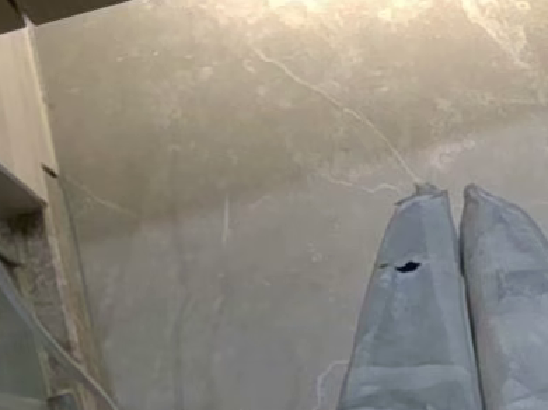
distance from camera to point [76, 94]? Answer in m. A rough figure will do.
approx. 0.81m
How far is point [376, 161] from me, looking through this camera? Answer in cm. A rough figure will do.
approx. 76cm
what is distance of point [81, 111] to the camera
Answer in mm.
approx. 801mm
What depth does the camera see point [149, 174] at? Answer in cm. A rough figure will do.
approx. 78cm
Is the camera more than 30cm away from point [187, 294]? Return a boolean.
true
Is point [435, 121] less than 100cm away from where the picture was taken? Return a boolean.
true
